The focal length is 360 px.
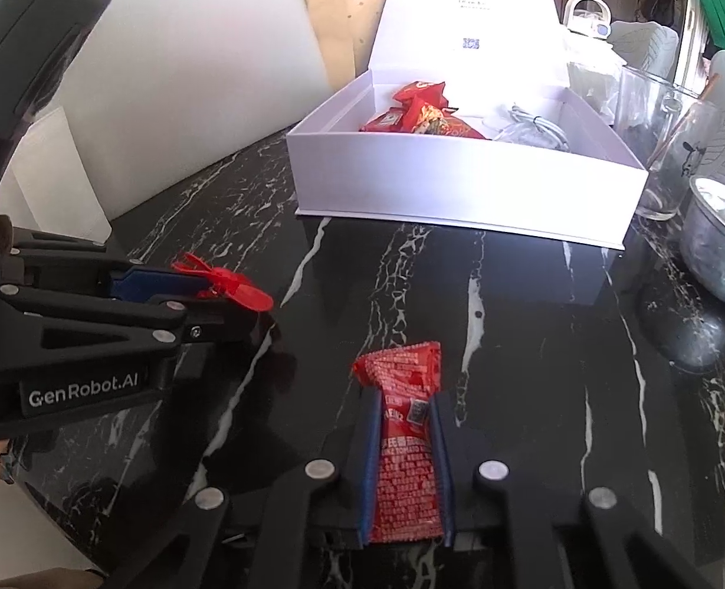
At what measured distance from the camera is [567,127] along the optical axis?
30.2 centimetres

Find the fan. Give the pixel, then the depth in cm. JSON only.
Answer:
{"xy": [228, 288], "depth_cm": 14.8}

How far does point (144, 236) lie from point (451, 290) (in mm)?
242

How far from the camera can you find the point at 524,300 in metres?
0.173

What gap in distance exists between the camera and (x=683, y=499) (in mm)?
87

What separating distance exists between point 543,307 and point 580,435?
72 millimetres

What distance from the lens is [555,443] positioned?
0.120m

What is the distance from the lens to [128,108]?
9.84 inches

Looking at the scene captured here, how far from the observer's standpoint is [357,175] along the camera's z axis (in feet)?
0.701

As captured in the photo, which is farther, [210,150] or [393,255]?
[210,150]

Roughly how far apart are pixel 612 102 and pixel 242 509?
50.3 centimetres

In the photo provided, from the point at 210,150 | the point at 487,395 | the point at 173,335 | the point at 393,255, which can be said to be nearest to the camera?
the point at 173,335

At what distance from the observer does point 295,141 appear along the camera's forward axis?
0.677 feet

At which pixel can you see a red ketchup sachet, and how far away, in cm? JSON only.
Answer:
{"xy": [408, 451], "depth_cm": 10.3}

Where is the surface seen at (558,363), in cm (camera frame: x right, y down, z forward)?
(8.8, 3.1, 14.5)

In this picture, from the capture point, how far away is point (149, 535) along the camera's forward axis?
4.14 inches

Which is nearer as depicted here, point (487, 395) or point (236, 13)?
point (487, 395)

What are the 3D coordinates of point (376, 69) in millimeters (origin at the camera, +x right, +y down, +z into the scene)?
(9, -252, 351)

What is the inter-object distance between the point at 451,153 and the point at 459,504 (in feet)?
0.577
